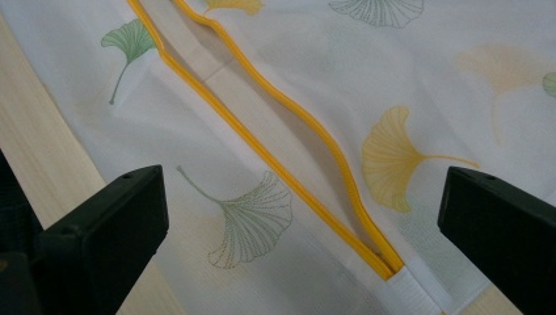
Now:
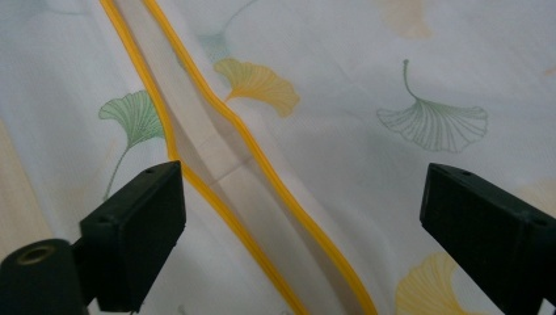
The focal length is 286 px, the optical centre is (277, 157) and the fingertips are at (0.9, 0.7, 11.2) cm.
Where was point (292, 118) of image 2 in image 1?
[259, 15]
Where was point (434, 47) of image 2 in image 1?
out of view
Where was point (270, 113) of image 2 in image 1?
[241, 14]
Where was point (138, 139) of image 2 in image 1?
[135, 56]
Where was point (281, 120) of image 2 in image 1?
[250, 17]
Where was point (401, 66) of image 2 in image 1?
out of view
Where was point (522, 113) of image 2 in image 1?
out of view
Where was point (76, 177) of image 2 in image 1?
[87, 92]
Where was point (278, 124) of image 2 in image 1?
[248, 21]
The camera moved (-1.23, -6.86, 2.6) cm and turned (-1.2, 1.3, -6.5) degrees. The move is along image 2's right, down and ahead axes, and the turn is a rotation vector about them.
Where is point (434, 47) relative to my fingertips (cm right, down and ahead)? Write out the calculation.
In image 1: out of view, so can't triangulate
Depth by eye ≈ 16.5 cm
Right of the camera ≈ 9.2 cm
Down from the camera ≈ -6.4 cm
Offset = (right, down, depth) - fingertips = (9.2, -6.4, 16.5) - (0.9, 0.7, 11.2) = (8.3, -7.1, 5.3) cm
Between the fingers? no
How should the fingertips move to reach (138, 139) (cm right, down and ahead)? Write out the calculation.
In image 1: (135, 56)
Lens distortion: small
Without the rotation = (135, 56) rotated by (1.2, -1.3, 6.5) degrees = (139, 32)
Parallax in y = 32 - 139 = -107 px
Pixels from centre = 32 - 157 = -125 px
Depth = (focal length · move down - pixels from centre · move ahead) / parallax = (286 · (-6.86) - (-125) · 2.6) / (-107) = (-1961.96 - (-325)) / (-107) = -1636.96 / (-107) = 15.3 cm
Right of the camera = (x - centre x) · depth / focal length = (138 - 277) · 15.3 / 286 = -7.4 cm
Down from the camera = (y - centre y) · depth / focal length = (139 - 157) · 15.3 / 286 = -1.0 cm
Offset = (right, down, depth) - fingertips = (-7.4, -1.0, 15.3) - (0.9, 0.7, 11.2) = (-8.3, -1.7, 4.1) cm
Between the fingers? no
